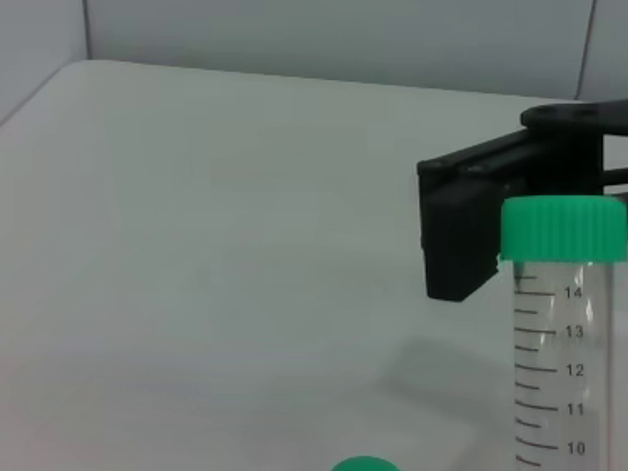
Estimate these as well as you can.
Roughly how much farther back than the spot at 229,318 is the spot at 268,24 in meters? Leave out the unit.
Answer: 0.261
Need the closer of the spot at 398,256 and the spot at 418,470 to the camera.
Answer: spot at 418,470
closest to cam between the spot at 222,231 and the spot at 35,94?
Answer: spot at 222,231
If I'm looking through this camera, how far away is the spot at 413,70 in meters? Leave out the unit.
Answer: 0.771
